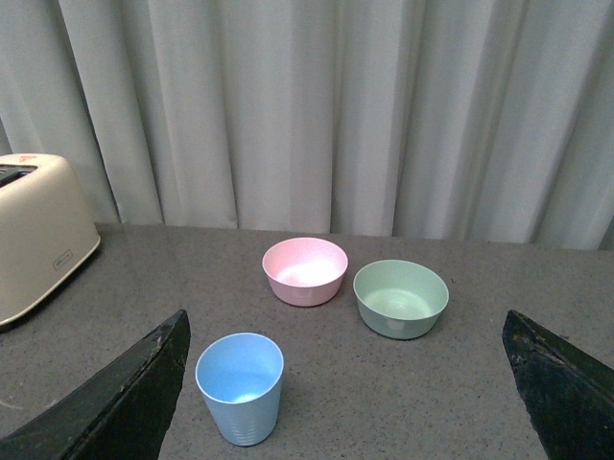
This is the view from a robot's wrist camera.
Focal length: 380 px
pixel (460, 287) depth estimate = 0.555 m
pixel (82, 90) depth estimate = 0.599 m
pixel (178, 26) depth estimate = 0.517 m
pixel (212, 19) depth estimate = 0.531 m
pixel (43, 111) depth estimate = 0.591 m
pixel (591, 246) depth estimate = 0.664 m
